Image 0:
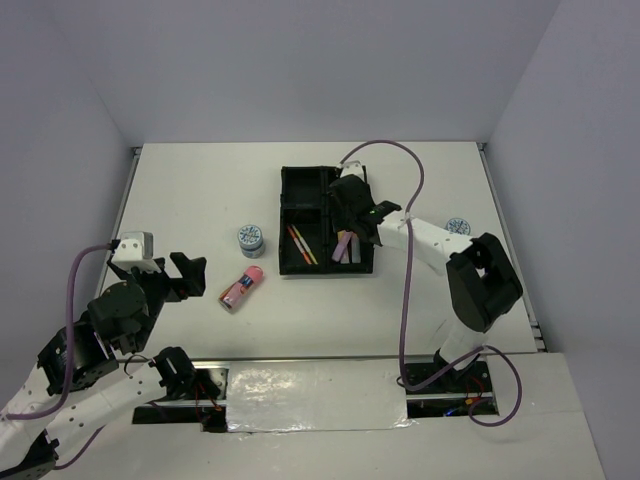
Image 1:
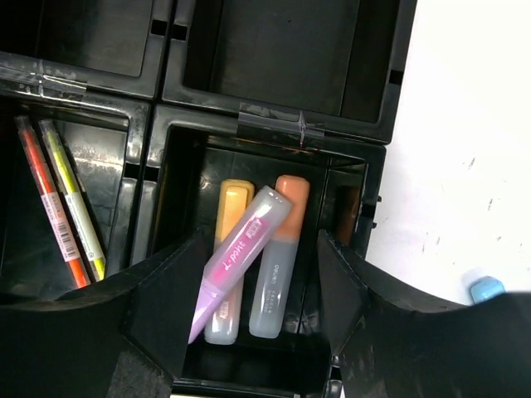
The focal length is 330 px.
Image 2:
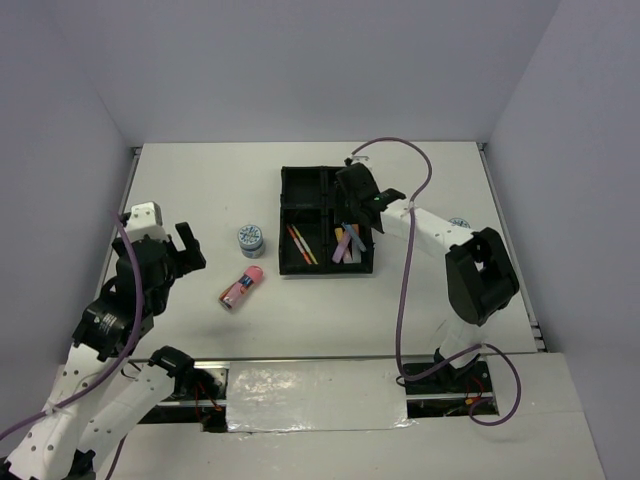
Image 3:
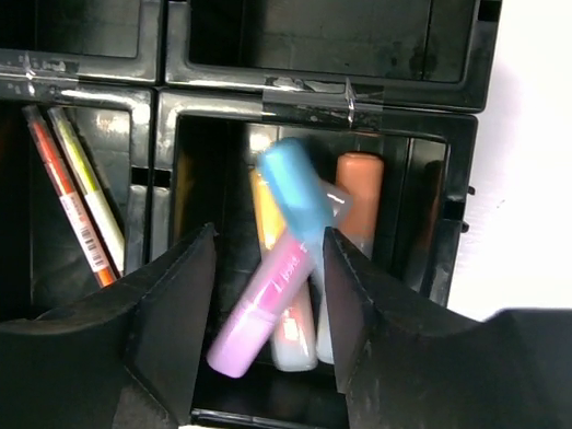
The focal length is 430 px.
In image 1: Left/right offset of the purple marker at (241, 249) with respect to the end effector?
left 1.4 cm

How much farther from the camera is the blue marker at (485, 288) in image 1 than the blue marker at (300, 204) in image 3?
5.0 cm

